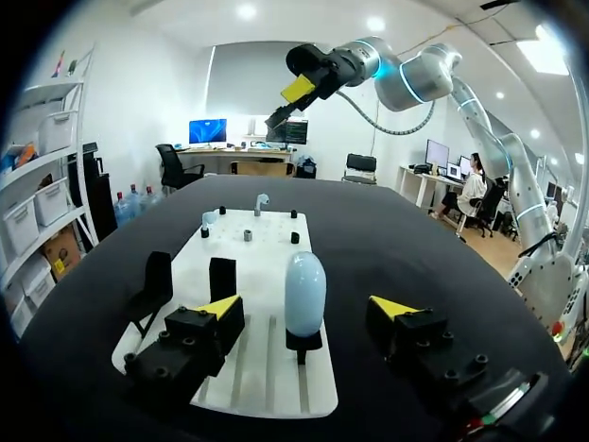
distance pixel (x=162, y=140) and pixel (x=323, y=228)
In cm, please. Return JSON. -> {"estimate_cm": 272.6}
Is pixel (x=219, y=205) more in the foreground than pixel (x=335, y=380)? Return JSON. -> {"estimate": false}
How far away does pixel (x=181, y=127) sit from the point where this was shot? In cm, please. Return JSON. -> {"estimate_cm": 241.3}
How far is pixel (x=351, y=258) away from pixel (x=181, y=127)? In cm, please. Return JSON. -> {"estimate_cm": 315.7}
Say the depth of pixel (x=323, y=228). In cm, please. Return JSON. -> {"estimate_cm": 31.4}
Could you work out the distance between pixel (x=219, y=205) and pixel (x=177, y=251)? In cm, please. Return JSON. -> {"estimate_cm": 17.2}
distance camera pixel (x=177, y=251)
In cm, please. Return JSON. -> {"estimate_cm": 21.9}
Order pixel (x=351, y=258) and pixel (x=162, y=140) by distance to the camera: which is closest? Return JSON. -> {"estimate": "pixel (x=351, y=258)"}
